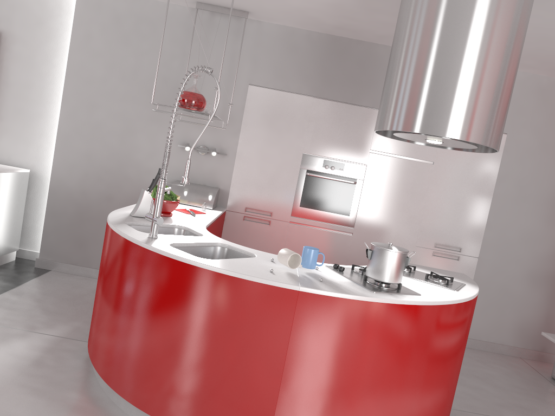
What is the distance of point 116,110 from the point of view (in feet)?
14.4

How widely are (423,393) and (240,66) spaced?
3.13m

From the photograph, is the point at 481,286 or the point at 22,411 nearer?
the point at 22,411

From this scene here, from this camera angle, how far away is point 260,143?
4.41 meters

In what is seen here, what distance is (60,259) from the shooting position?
14.8 ft

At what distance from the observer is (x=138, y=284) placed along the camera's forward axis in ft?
7.73

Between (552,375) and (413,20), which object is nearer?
(413,20)

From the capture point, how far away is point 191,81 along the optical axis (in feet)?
14.3

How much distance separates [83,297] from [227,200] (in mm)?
1474

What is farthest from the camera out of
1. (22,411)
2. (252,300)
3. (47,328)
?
(47,328)

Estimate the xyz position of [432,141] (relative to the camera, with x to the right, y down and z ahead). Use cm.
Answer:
(82, -35, 255)

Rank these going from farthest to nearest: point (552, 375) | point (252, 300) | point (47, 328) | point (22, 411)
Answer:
point (552, 375), point (47, 328), point (22, 411), point (252, 300)

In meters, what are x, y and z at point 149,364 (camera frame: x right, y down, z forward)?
(-0.61, 0.75, 2.29)

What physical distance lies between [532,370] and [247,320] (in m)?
3.37

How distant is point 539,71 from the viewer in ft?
13.9

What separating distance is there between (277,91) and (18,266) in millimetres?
2878

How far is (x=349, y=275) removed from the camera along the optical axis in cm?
247

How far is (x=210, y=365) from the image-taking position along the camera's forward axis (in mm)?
2162

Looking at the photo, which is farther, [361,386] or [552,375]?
[552,375]

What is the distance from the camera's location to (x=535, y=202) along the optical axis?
445cm

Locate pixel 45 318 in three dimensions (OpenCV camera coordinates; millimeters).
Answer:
(-1639, 784, 3399)

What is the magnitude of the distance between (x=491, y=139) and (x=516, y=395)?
2320 mm

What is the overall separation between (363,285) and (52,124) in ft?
11.9
